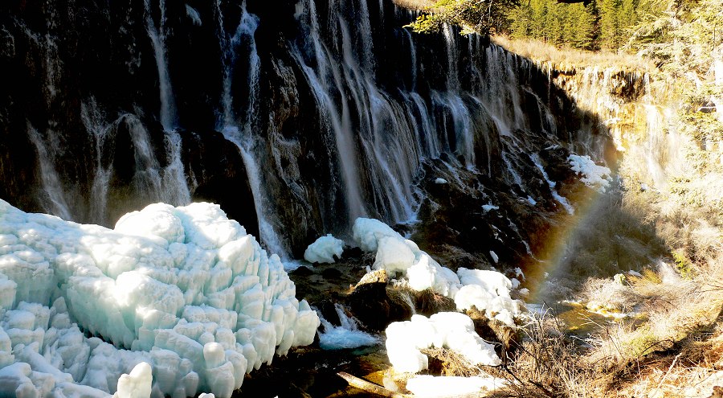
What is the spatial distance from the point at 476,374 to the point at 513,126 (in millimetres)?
32381

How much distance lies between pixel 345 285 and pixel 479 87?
2660 cm

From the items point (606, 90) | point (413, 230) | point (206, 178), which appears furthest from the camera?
point (606, 90)

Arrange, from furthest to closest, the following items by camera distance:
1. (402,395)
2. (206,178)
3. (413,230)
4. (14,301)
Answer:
1. (413,230)
2. (206,178)
3. (402,395)
4. (14,301)

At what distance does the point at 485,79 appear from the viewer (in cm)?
3738

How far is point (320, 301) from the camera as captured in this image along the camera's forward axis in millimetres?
11867

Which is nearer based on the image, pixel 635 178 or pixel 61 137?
pixel 61 137

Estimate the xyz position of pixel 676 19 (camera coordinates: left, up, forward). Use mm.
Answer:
(-9243, 5265, 15414)

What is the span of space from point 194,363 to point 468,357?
4.74m

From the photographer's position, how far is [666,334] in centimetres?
834

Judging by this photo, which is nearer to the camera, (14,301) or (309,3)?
(14,301)

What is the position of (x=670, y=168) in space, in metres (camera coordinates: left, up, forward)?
(-19.45, 1.92, 33.03)

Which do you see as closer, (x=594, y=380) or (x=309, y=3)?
(x=594, y=380)

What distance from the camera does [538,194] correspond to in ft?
96.8

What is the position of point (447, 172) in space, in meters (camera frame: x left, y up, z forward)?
(-4.38, 1.36, 26.84)

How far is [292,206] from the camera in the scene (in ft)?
56.2

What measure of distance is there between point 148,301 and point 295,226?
11.0 m

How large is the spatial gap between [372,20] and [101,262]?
25612 mm

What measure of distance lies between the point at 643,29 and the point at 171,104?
1521 cm

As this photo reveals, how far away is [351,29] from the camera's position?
27859mm

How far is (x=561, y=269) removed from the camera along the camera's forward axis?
2031cm

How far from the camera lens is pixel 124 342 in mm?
5938

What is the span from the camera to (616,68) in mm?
38844
